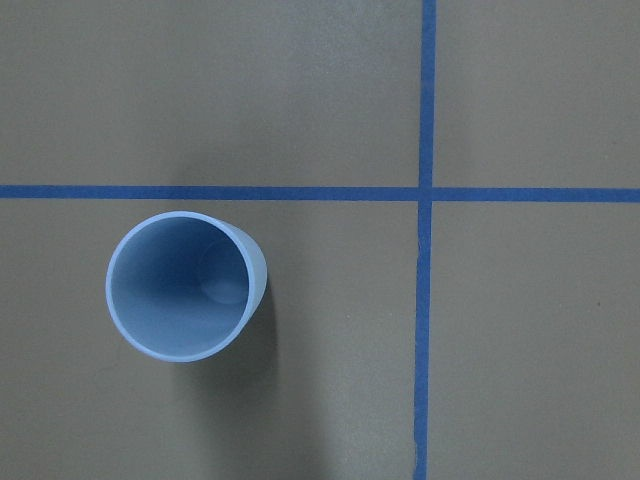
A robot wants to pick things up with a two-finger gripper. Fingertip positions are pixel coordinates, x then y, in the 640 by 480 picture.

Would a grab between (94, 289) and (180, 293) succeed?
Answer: Yes

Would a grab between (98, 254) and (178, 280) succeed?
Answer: Yes

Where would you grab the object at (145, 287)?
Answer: [[159, 182], [205, 255]]

